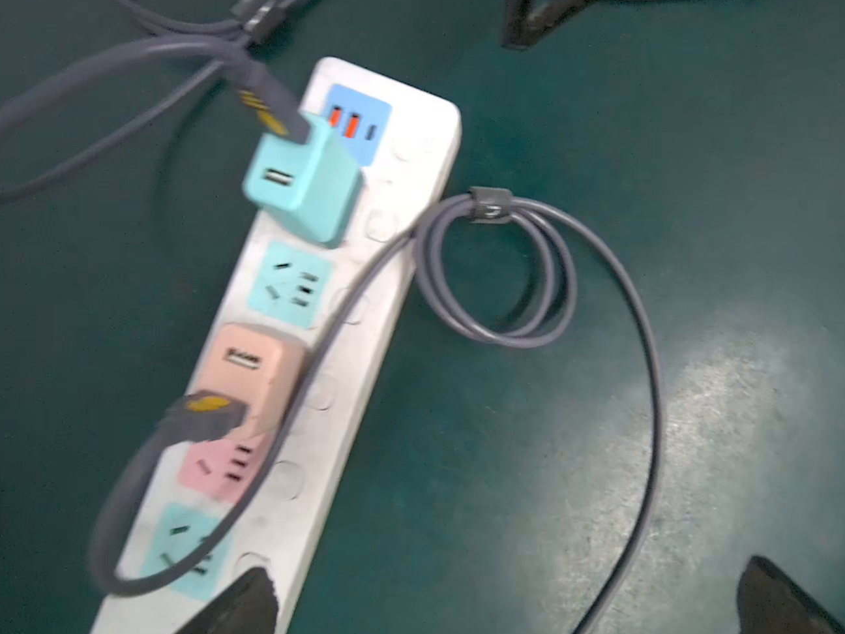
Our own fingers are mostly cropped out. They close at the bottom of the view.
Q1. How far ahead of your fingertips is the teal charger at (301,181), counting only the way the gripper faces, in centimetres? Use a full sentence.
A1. The axial distance from the jaws to the teal charger at (301,181) is 12.2cm.

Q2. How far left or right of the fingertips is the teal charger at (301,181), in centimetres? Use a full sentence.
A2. The lateral move that lines the hand up with the teal charger at (301,181) is 7.4cm left.

